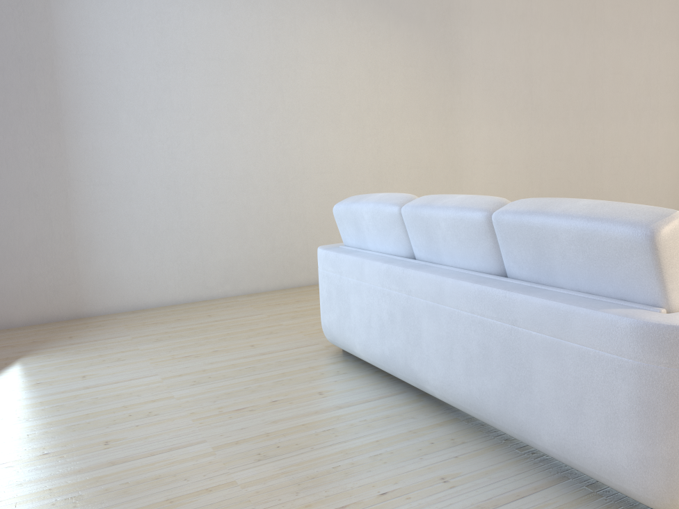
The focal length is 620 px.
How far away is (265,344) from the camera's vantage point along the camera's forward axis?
355 cm

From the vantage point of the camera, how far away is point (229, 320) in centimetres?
415

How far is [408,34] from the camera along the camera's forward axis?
5.45 m

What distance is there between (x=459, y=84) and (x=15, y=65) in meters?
3.69

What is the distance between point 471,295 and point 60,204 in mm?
3253

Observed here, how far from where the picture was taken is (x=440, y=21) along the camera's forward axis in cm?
559

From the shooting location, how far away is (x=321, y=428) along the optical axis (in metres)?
2.38

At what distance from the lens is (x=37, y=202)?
4.23 metres

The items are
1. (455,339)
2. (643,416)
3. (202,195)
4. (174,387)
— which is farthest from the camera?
(202,195)

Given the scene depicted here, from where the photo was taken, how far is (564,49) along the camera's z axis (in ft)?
20.7

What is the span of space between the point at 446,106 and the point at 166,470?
447 cm

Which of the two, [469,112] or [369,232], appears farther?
[469,112]

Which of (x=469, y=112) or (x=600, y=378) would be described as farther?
(x=469, y=112)

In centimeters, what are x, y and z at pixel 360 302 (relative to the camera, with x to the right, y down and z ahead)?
(10, 23, 290)

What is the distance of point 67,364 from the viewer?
3.36 m

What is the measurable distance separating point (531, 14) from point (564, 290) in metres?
4.97

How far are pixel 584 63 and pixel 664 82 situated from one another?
4.34 feet

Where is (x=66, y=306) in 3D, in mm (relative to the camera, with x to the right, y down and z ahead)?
(-1941, 368, 4384)

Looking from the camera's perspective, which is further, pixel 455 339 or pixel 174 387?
pixel 174 387

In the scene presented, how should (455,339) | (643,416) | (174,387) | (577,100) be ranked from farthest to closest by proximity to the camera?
(577,100) > (174,387) > (455,339) > (643,416)

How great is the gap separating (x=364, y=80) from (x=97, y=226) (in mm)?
2495

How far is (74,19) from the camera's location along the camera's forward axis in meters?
4.22

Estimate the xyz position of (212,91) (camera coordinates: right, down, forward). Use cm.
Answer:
(-97, -125, 470)
